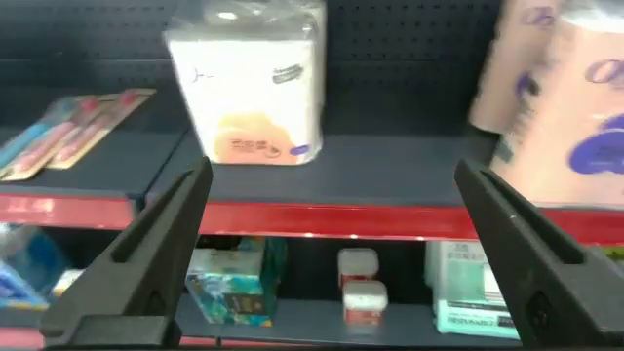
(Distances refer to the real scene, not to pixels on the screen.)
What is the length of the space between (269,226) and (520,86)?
0.369 meters

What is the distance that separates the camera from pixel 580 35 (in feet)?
0.783

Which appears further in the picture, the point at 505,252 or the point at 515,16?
the point at 515,16

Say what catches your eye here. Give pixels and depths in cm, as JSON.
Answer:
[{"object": "teal box", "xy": [234, 283], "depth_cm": 54.5}, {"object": "tissue pack", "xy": [248, 93], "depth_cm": 35.5}]

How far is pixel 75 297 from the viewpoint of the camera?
6.9 centimetres

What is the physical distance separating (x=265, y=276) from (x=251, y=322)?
4.97 inches

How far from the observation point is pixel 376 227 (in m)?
0.371

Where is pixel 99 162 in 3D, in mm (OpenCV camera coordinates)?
(-284, -27, 427)

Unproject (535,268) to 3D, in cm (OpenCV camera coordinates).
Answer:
(5.7, 2.2, 8.1)

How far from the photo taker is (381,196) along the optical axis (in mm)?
370

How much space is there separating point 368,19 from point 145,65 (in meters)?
0.395

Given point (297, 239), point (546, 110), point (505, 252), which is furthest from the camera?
point (297, 239)

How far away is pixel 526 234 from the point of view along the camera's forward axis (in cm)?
8.6

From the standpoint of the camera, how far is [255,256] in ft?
1.821

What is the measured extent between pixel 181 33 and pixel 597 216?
47.9cm

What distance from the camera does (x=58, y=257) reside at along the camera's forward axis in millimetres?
670

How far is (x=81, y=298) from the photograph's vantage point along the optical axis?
6.8 centimetres

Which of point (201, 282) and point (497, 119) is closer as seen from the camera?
point (497, 119)
